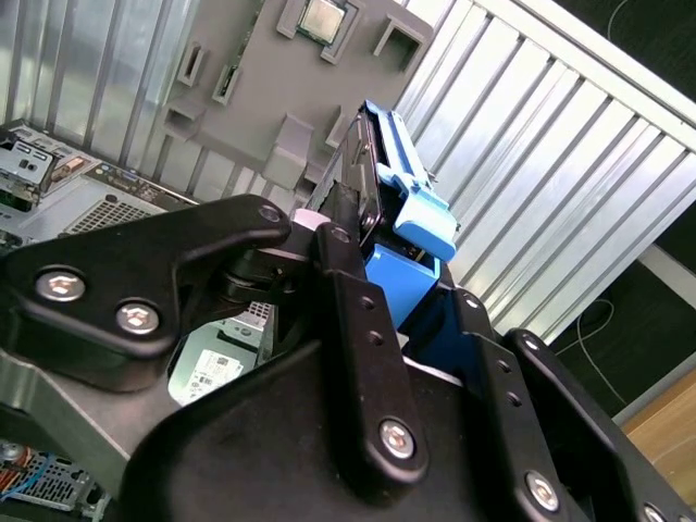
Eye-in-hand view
closest to lens, the spot at (670, 164) or the spot at (21, 232)	the spot at (21, 232)
the spot at (48, 397) camera range	6 centimeters
est. distance the spot at (48, 397) to the spot at (566, 274)	60 centimeters
straight-line distance the spot at (21, 232) to the spot at (83, 145)	17 centimeters
